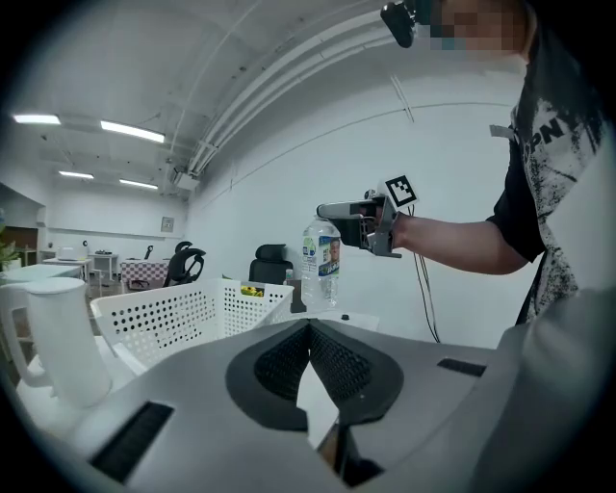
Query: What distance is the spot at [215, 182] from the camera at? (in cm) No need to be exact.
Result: 275cm, roughly.
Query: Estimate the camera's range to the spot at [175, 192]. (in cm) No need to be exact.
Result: 402cm, roughly.
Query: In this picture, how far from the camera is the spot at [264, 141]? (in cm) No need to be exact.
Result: Somewhere near 172cm.
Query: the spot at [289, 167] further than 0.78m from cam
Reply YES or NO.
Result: YES
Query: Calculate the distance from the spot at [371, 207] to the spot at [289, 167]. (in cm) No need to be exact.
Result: Looks like 142cm.
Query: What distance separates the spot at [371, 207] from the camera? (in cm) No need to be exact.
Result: It's about 25cm away.
